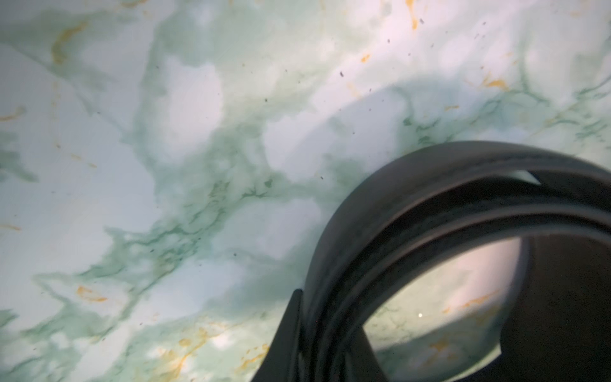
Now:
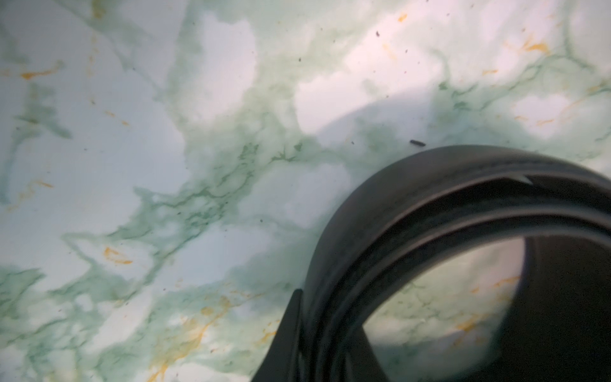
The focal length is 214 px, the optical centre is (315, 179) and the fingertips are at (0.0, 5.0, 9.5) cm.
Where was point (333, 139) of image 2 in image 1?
[302, 174]
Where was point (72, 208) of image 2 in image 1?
[42, 249]
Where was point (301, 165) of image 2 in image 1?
[272, 200]
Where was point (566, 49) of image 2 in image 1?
[523, 84]
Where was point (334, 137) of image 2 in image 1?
[303, 173]
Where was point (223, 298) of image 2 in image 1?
[201, 330]
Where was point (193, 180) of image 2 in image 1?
[165, 218]
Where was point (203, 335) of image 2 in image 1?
[182, 366]
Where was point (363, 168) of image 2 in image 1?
[333, 201]
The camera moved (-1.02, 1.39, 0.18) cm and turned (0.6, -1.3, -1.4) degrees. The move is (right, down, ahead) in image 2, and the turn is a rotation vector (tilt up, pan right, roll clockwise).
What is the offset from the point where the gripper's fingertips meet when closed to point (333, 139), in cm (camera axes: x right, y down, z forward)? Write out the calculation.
In image 1: (302, 174)
Lens distortion: small
With the camera's turn undone = (302, 174) rotated by (-0.6, 1.3, 1.4) degrees = (307, 176)
Disparity in y = 176 − 139 = 37 px
Pixels from centre = 176 − 179 = -3 px
Depth = (focal length × move down − pixels from centre × move ahead) ÷ disparity = (214 × 1.39 − (-3) × 0.18) ÷ 37 = (297.46 − (-0.54)) ÷ 37 = 298 ÷ 37 = 8.1 cm
Right of the camera = (x − centre x) × depth ÷ focal length = (333 − 315) × 8.1 ÷ 214 = 0.7 cm
Down from the camera = (y − centre y) × depth ÷ focal length = (139 − 179) × 8.1 ÷ 214 = -1.5 cm
Offset = (right, down, depth) − fingertips = (0.7, -1.5, 8.1) − (0.0, 5.0, 9.5) = (0.7, -6.5, -1.4) cm
Between the fingers? no
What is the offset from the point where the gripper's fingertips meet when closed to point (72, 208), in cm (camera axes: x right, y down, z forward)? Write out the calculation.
In image 1: (42, 249)
Lens distortion: small
With the camera's turn undone = (42, 249) rotated by (-0.6, 1.3, 1.4) degrees = (52, 243)
Disparity in y = 243 − 208 = 35 px
Pixels from centre = 243 − 179 = 64 px
Depth = (focal length × move down − pixels from centre × move ahead) ÷ disparity = (214 × 1.39 − 64 × 0.18) ÷ 35 = (297.46 − 11.52) ÷ 35 = 285.94 ÷ 35 = 8.2 cm
Right of the camera = (x − centre x) × depth ÷ focal length = (72 − 315) × 8.2 ÷ 214 = -9.3 cm
Down from the camera = (y − centre y) × depth ÷ focal length = (208 − 179) × 8.2 ÷ 214 = 1.1 cm
Offset = (right, down, depth) − fingertips = (-9.3, 1.1, 8.2) − (0.0, 5.0, 9.5) = (-9.3, -3.9, -1.3) cm
Between the fingers? no
